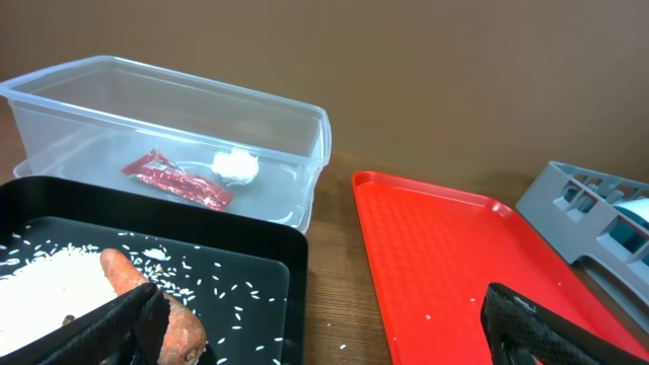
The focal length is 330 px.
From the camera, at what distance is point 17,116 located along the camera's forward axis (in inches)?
12.35

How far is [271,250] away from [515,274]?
0.321 m

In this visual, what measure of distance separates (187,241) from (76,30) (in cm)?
43.8

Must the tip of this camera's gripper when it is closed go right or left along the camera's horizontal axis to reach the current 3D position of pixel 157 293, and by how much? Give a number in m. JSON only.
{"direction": "left", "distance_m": 0.046}

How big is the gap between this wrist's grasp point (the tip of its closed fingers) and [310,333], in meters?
0.208

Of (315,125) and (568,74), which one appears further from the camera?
(568,74)

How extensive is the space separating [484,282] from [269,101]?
1.217 feet

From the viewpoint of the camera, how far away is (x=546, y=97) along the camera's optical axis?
0.597 m

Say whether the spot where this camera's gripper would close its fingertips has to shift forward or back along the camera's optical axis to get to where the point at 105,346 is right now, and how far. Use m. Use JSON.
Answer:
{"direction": "back", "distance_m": 0.025}

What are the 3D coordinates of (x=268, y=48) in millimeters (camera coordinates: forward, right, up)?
(540, -93, 223)

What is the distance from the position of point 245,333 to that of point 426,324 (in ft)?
0.563

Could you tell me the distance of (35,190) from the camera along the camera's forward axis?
0.302 metres

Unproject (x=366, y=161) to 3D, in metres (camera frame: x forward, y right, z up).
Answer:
(0.623, 0.079, 0.041)

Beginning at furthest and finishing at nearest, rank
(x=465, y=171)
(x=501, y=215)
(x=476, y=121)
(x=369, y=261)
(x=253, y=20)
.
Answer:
(x=465, y=171)
(x=476, y=121)
(x=501, y=215)
(x=253, y=20)
(x=369, y=261)

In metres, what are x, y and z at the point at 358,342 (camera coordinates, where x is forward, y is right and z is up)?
(0.285, 0.029, -0.138)

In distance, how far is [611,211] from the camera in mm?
452

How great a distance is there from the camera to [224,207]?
0.365 metres

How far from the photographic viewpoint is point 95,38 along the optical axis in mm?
523

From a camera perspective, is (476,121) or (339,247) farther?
(476,121)

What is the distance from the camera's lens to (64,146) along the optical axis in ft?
1.074

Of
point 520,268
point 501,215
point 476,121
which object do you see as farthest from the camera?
point 476,121

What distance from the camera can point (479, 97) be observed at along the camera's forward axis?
592 millimetres

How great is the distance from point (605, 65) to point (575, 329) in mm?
713

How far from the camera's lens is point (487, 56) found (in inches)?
21.91

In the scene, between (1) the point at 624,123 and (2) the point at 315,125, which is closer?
(2) the point at 315,125

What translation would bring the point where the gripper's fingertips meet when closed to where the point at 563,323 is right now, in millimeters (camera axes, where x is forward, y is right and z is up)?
(-28, 50, 5)
